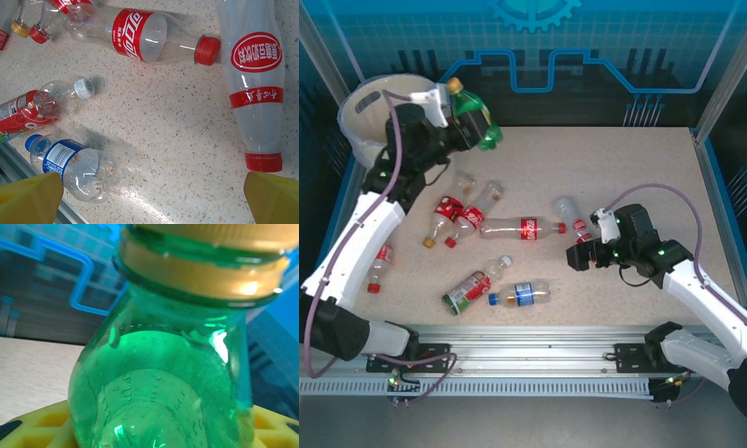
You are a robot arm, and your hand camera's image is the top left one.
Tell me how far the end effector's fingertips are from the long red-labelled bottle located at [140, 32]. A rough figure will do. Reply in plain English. Around 17 cm, I'd say.
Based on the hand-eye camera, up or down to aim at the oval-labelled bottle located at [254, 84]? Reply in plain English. Should be up.
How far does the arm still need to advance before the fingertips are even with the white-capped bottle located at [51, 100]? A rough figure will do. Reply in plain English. It's 19 cm.
